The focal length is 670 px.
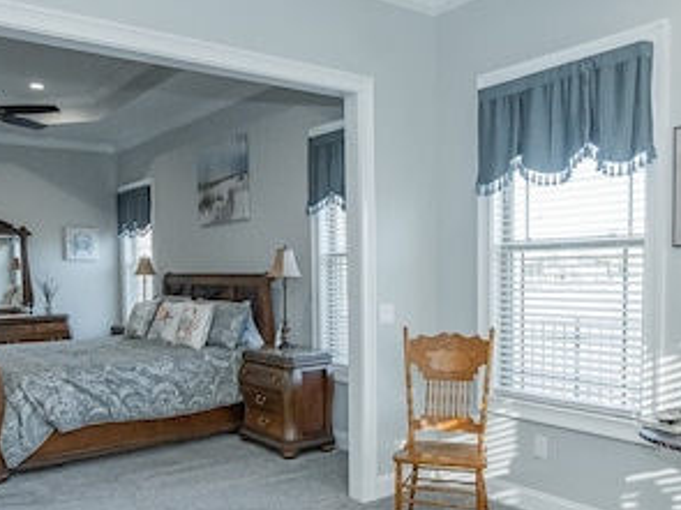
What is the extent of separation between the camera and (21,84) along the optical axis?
6.09 m

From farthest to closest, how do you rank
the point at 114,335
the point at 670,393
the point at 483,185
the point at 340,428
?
the point at 114,335 > the point at 340,428 > the point at 483,185 > the point at 670,393

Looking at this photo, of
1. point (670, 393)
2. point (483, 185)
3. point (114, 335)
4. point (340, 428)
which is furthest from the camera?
point (114, 335)

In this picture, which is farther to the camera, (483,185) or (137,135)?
(137,135)

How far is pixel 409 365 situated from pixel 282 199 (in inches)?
91.5

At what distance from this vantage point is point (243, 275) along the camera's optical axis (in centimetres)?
583

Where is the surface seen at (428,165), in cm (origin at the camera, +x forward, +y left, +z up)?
(416, -52, 54)

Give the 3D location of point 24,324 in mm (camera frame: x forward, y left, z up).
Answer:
(7047, 3464, -766)

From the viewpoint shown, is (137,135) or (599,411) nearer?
(599,411)

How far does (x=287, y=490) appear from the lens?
3.95 meters

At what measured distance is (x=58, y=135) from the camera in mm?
7752

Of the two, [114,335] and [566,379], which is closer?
[566,379]

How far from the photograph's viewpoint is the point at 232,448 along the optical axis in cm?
482

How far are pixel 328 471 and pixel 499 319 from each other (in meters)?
1.52

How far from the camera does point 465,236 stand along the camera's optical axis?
4013 mm

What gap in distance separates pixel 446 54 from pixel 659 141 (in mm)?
1468

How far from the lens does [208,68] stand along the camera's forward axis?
3.25m

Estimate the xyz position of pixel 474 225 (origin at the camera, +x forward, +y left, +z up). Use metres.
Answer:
(3.95, -0.77, 0.16)

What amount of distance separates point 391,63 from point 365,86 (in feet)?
0.92

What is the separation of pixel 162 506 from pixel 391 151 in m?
2.44

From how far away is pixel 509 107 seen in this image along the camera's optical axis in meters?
3.73

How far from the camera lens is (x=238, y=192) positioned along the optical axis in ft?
19.7

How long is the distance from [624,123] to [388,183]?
1.27 meters
